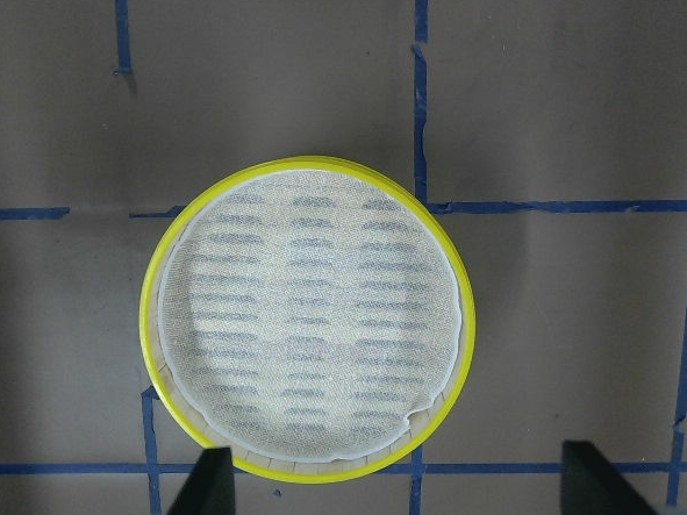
(1) Estimate the distance from the camera to the point at (x=34, y=273). Give it in m.
Solution: 0.480
(2) How much distance separates the camera from the point at (x=71, y=293) in m?
Solution: 0.481
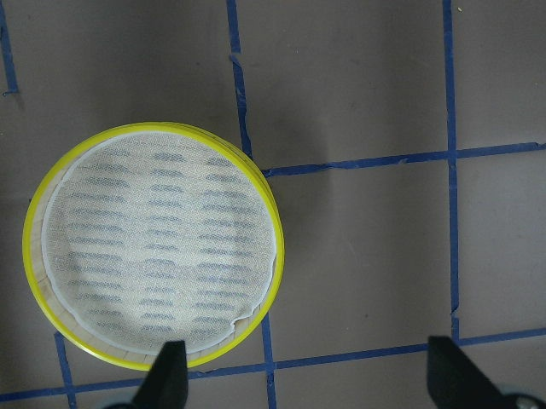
(3) Estimate the distance from the camera to the point at (x=356, y=182). Give it in m.
Solution: 0.460
(4) How much distance separates the camera from the point at (x=52, y=123) in m?
Solution: 0.432
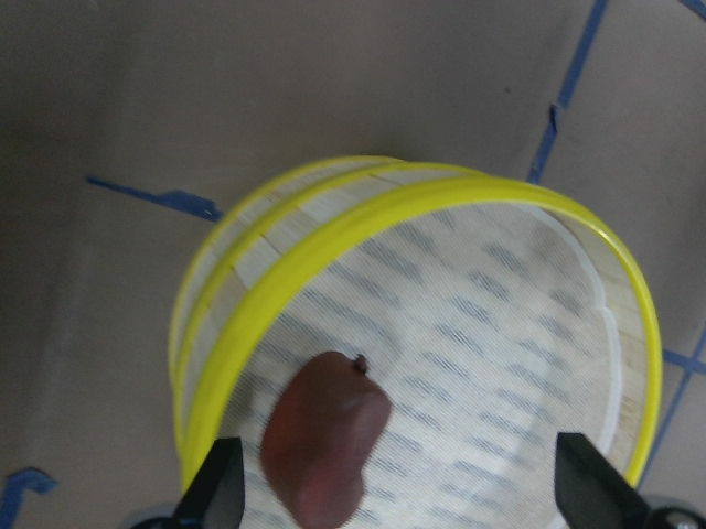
(5) Estimate the distance from the camera to the point at (x=523, y=227). Give it in m.
Solution: 0.235
(6) How much distance separates the camera from the point at (x=157, y=425) in m?
Solution: 0.290
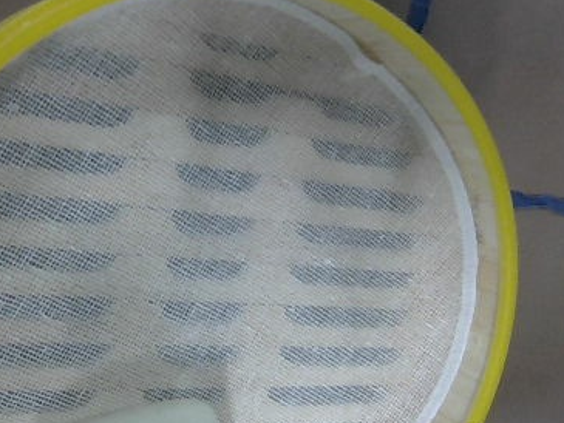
(7) Estimate the distance from the camera to the point at (x=425, y=206). Give it in m.
Solution: 0.273
(8) How much distance separates the camera from the point at (x=181, y=223) in m?
Solution: 0.246
